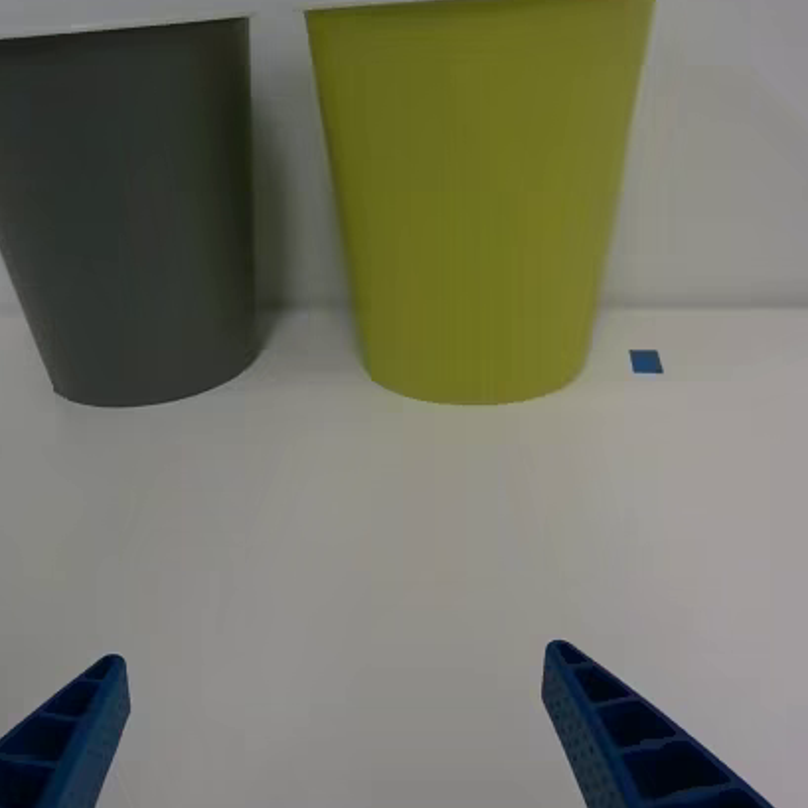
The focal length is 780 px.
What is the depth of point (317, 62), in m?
0.437
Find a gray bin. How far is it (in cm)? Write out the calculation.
Position in the image: (121, 200)
Edges: (85, 31), (116, 404)
Span in the image = √((116 − 85)² + (404 − 31)²) = 374 px
True span ≈ 22.8 cm
Distance = focal length × true span ÷ span in the image = 780 × 22.8 ÷ 374 = 47.6 cm
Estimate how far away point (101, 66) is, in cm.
40.6
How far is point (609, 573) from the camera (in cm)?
35.0
